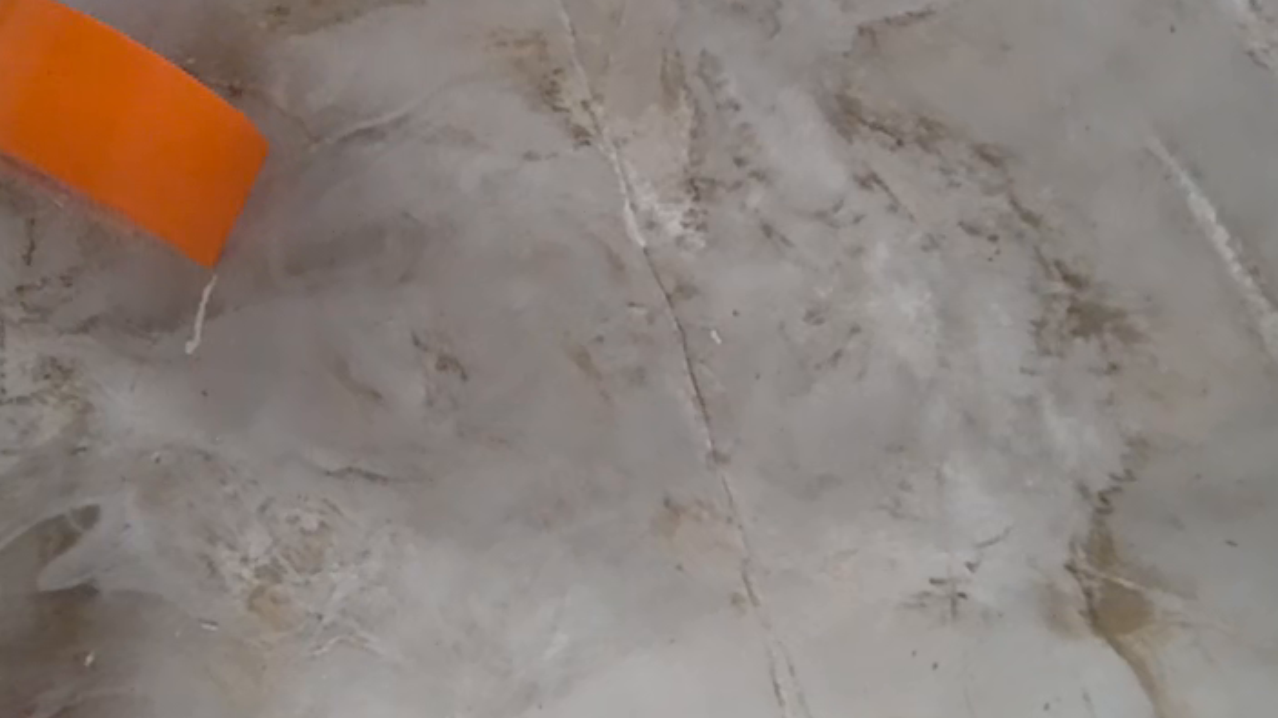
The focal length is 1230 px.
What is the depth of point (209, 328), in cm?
28.5
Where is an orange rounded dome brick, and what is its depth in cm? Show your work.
Position in the image: (73, 91)
Edge pixels: (75, 190), (149, 50)
Size in the image = √((149 - 75)² + (190 - 50)²) = 158 px
Actual size ≈ 3.2 cm
Depth = focal length · actual size / size in the image = 1230 · 3.2 / 158 = 24.9 cm
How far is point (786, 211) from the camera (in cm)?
28.1
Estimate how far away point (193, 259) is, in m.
0.282
